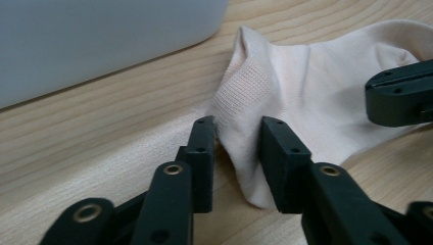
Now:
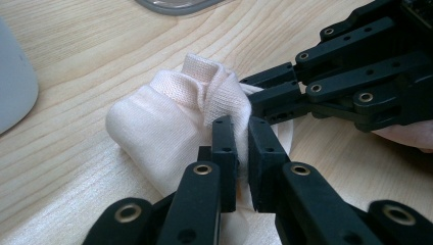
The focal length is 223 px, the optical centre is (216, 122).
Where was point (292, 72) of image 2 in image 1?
moved
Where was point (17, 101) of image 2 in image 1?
[217, 20]
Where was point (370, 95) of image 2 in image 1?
moved
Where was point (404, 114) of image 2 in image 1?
out of view
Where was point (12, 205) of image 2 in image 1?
[205, 93]
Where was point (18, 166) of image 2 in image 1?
[207, 69]
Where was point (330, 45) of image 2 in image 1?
moved
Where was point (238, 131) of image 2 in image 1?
moved
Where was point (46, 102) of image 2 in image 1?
[221, 31]
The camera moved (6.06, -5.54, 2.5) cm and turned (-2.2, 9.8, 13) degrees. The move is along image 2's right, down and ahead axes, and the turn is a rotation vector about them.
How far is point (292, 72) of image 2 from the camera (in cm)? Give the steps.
In image 1: it moved, so can't triangulate
Depth ≈ 12.3 cm
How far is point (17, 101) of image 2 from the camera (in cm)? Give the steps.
In image 1: (217, 20)
Lens distortion: small
Corrected for the turn = (217, 20) rotated by (2.2, -9.8, -13) degrees = (153, 14)
Shift in x = 153 - 17 = 136 px
Pixels from centre = 153 - 216 = -63 px
Depth = (focal length * move right - pixels from centre * move ahead) / shift = (223 * 6.06 - (-63) * 2.5) / 136 = (1351.38 - (-157.5)) / 136 = 1508.88 / 136 = 11.1 cm
